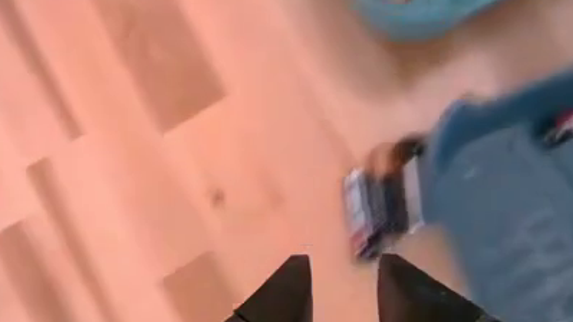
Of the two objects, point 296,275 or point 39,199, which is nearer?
point 296,275

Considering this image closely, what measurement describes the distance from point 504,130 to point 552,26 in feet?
0.199

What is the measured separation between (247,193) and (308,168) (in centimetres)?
3.7

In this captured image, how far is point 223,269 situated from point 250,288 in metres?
0.019

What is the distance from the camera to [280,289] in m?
0.083

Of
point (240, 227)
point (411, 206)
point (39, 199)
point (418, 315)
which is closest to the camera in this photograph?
point (418, 315)

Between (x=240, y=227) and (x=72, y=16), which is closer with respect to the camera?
(x=240, y=227)

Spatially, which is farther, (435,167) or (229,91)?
(229,91)

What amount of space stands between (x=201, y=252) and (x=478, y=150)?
0.164 m

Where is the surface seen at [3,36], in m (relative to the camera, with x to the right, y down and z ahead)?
(-0.177, -0.077, 0.300)

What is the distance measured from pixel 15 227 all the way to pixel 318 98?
0.203 metres

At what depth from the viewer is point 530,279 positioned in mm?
239

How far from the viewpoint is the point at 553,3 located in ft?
0.823

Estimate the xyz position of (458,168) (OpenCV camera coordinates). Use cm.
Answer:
(9.2, 0.5, 24.9)

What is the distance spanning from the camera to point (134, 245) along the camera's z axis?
27.6cm

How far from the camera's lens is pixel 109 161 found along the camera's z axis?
28.3 cm

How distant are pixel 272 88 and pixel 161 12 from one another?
82mm

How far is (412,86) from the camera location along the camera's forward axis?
10.19 inches

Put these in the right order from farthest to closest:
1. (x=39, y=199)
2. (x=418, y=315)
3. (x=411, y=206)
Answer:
(x=39, y=199) → (x=411, y=206) → (x=418, y=315)

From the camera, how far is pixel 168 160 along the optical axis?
27.7 centimetres

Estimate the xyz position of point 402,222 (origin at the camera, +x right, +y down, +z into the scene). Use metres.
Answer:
(0.061, 0.032, 0.243)

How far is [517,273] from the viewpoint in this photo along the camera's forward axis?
24.1cm

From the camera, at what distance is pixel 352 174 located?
10.07 inches
